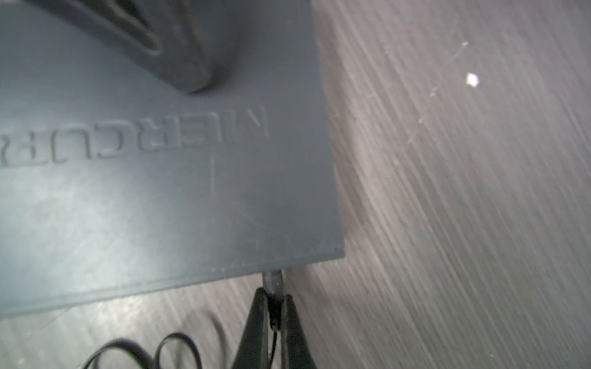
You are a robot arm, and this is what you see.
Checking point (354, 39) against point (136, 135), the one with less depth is point (136, 135).
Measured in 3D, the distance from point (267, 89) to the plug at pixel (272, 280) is 7.5 centimeters.
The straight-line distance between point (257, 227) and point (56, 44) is 10.1 centimeters.
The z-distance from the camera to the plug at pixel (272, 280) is 8.6 centimeters.
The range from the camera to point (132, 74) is 8.1 centimeters.
